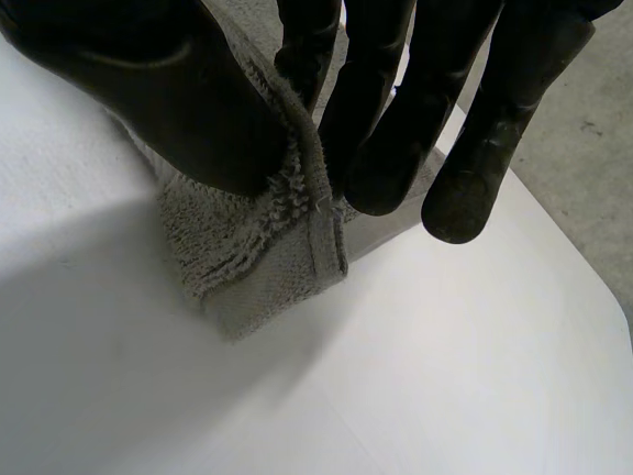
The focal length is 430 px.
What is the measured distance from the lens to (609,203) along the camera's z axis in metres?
0.57

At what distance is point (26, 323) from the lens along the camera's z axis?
127 mm

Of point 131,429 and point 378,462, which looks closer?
point 131,429

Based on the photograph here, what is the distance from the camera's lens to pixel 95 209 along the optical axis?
6.27 inches

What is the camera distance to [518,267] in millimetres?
403

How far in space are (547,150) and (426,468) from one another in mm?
522

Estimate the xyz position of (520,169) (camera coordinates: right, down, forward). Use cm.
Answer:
(28.9, -9.6, 61.1)

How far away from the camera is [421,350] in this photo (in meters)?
0.24

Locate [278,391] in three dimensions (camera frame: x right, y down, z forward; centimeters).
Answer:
(-1.5, 6.0, 16.8)

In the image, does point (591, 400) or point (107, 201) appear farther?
point (591, 400)

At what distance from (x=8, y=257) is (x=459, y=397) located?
222mm

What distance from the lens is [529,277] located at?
16.06 inches

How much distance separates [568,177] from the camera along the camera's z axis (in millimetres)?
584

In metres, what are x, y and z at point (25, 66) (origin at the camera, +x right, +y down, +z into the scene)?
(-0.117, -0.069, 0.174)

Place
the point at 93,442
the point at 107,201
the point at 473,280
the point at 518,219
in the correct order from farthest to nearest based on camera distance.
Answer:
the point at 518,219 → the point at 473,280 → the point at 107,201 → the point at 93,442

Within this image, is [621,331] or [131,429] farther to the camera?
[621,331]

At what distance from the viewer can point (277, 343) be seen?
0.18 m

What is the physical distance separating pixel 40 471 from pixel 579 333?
0.45m

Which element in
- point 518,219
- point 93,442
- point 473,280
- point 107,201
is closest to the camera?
point 93,442

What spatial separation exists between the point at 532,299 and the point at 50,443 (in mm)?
378

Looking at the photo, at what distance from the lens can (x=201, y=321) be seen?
6.42 inches

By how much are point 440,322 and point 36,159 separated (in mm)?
224

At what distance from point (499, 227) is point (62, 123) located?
0.39 metres
